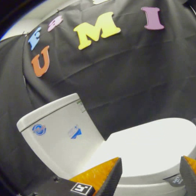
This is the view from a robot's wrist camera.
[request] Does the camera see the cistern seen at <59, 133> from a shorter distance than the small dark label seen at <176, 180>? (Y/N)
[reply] N
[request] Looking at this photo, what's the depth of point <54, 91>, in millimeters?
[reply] That's 1219 millimeters.
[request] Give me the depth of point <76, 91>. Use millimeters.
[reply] The depth is 1125 millimeters.
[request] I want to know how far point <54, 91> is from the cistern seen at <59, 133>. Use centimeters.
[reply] 86.6 centimeters or so.
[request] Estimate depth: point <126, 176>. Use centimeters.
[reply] Depth: 23.1 centimeters.
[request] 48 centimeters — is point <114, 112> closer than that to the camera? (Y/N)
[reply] N
